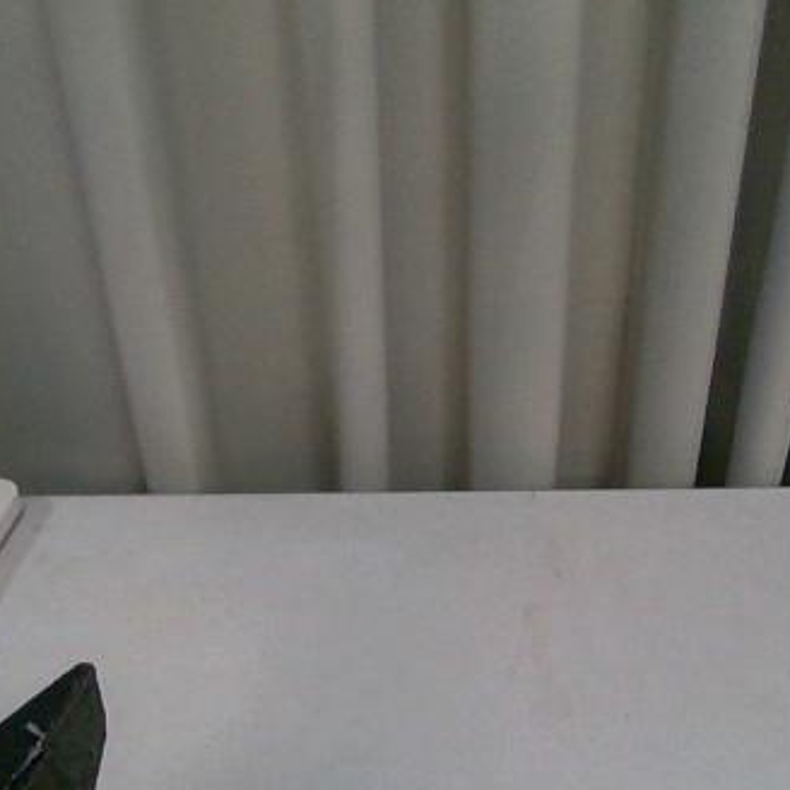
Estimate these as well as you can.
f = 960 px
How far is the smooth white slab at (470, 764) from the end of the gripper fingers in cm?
Measured from the fingertips, the smooth white slab at (470, 764) is 32 cm away.

